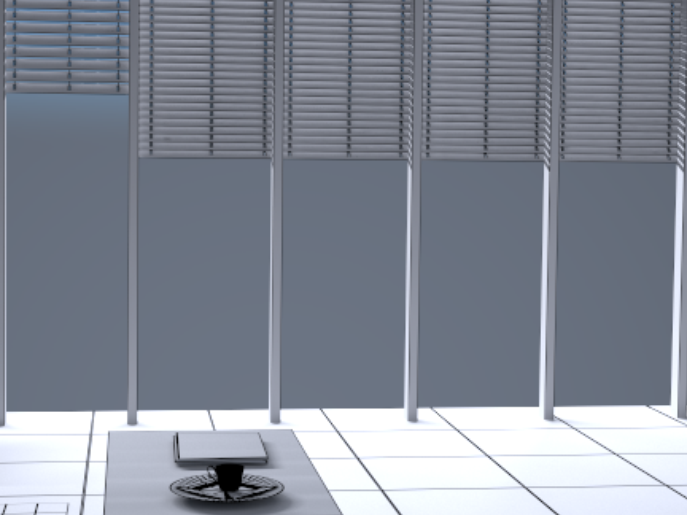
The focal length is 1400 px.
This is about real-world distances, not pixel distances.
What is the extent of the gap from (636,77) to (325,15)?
168 centimetres

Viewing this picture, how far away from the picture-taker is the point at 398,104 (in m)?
7.23

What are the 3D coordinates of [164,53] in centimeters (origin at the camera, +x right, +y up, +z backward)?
(-90, 103, -702)

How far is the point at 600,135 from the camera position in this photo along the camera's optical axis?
292 inches

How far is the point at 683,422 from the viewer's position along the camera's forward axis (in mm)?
7368

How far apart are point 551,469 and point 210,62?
2628 mm

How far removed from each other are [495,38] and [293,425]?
2.25m

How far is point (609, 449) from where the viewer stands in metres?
6.66

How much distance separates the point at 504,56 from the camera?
731 centimetres

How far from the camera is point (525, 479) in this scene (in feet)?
19.7

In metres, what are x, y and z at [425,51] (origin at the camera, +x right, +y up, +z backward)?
(0.42, 1.06, -7.23)

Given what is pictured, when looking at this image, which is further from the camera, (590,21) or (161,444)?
(590,21)

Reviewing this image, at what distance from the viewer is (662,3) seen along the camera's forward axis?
743cm

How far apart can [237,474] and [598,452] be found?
3.00 meters

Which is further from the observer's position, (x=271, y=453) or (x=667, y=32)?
(x=667, y=32)

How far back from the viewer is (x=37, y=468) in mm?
6023

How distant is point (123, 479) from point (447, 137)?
3.55 m

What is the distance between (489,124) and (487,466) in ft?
6.40

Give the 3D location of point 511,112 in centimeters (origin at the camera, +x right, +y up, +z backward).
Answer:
(87, 76, -733)

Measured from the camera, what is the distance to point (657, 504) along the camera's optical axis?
562cm
